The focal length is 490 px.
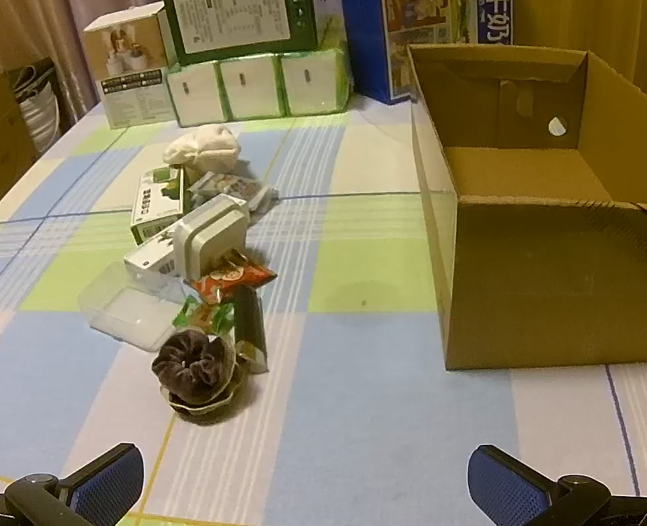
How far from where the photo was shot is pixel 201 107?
687 millimetres

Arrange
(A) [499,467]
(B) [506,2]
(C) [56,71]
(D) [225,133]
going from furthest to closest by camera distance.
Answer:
(C) [56,71], (B) [506,2], (D) [225,133], (A) [499,467]

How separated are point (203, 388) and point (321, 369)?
81 millimetres

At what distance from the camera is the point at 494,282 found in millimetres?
268

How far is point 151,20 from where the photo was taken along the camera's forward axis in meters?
0.635

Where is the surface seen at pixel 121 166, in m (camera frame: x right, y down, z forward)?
(-0.274, -0.139, 0.639)

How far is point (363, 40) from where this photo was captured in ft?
2.158

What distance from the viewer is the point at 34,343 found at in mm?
384

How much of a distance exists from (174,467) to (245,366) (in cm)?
8.6

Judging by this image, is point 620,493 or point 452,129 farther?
point 452,129

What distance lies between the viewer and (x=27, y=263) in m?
0.490

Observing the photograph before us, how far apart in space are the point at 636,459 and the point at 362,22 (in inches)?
24.17

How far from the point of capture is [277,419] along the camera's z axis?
30.3 cm

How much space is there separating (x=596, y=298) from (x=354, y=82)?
1.631 ft

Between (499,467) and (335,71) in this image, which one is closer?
(499,467)

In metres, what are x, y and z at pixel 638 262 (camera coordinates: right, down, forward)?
(0.182, -0.006, 0.247)

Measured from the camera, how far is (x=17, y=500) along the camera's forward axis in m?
0.068

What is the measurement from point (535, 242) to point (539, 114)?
13.61 inches

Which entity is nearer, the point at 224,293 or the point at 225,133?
the point at 224,293

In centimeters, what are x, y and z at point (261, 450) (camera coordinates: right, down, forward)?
(-3.7, 11.3, 28.5)

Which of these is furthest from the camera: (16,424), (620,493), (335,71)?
(335,71)

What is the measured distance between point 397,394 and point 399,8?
527mm

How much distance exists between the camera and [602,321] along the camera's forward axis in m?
0.277
